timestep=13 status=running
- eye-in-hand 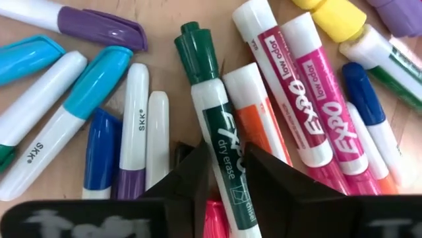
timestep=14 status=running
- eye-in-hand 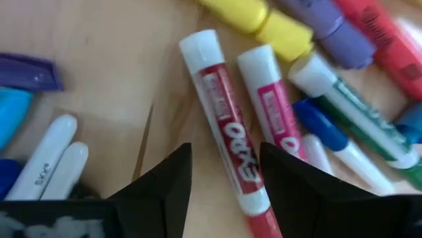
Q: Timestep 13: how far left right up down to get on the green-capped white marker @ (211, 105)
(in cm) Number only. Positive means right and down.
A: [-1.0, -2.7]
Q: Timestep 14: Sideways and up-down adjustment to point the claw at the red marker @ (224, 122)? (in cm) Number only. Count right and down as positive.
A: [-0.3, -1.8]
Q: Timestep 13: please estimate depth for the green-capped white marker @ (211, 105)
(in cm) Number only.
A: 9.8
